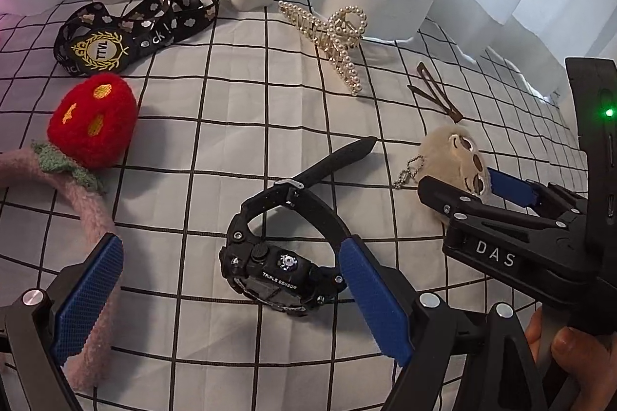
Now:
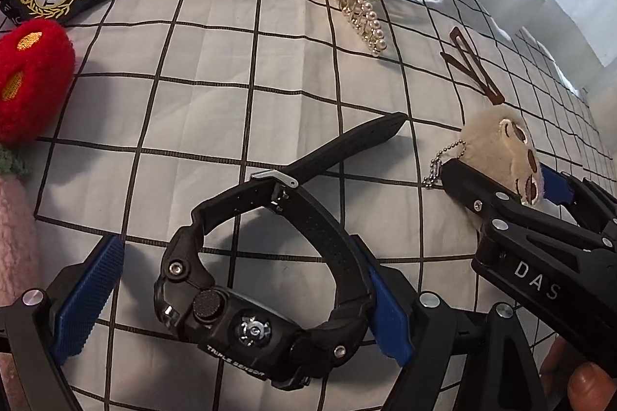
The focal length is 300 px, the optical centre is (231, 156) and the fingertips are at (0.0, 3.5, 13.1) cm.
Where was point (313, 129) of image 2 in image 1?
[311, 152]
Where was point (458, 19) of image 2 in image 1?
[426, 53]
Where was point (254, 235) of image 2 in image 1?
[276, 225]
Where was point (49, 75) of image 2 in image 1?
[125, 118]
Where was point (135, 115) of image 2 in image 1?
[186, 147]
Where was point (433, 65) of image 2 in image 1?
[402, 97]
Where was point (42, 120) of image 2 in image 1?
[119, 151]
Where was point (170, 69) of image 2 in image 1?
[208, 114]
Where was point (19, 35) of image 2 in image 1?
[93, 86]
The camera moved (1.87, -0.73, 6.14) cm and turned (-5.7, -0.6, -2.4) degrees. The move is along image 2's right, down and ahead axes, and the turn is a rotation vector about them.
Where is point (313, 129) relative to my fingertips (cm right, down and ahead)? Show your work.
In image 1: (311, 152)
Lens distortion: small
Without the rotation = (311, 152) rotated by (5.7, 0.6, 2.4) degrees = (316, 125)
Shift in y = 125 − 129 = -4 px, too small to triangulate
Depth by eye ≈ 14.0 cm
Right of the camera = (x − centre x) × depth ÷ focal length = (313 − 231) × 14.0 ÷ 300 = 3.8 cm
Down from the camera = (y − centre y) × depth ÷ focal length = (129 − 156) × 14.0 ÷ 300 = -1.3 cm
Offset = (right, down, depth) − fingertips = (3.8, -1.3, 14.0) − (0.0, 3.5, 13.1) = (3.8, -4.8, 0.9) cm
Would the fingertips close on that exact spot? no
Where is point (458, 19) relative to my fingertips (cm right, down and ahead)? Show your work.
In image 1: (426, 53)
Lens distortion: too large to triangulate
Depth by eye ≈ 19.2 cm
Right of the camera ≈ 20.6 cm
Down from the camera ≈ -12.4 cm
Offset = (right, down, depth) − fingertips = (20.6, -12.4, 19.2) − (0.0, 3.5, 13.1) = (20.6, -15.9, 6.1) cm
Would the fingertips close on that exact spot? no
